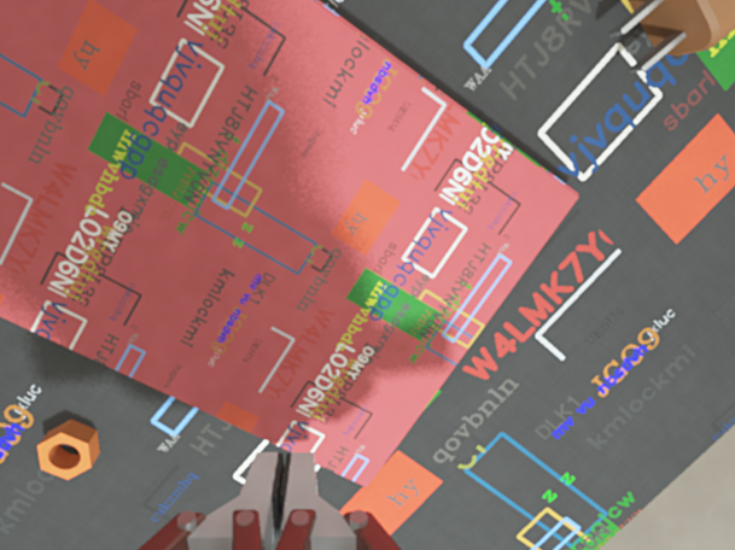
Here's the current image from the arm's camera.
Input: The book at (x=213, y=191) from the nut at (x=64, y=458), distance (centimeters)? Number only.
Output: 11.0
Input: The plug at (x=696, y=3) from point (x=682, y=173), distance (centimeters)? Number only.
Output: 5.8
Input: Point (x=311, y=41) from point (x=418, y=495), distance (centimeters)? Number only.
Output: 16.9
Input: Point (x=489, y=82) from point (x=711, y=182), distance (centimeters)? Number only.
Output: 9.0
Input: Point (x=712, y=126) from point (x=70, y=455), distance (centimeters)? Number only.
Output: 25.1
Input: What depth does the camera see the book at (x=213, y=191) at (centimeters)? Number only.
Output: 14.4
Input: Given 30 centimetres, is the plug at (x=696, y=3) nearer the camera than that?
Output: Yes.
